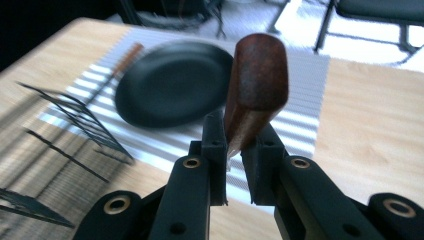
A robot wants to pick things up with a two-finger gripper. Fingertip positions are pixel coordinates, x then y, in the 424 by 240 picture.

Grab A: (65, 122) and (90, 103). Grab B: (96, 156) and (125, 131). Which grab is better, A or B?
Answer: A

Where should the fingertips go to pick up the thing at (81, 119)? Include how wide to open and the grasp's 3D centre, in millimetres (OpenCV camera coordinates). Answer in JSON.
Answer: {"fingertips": [[59, 122], [87, 100]], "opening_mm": 40, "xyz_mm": [-166, -10, 260]}

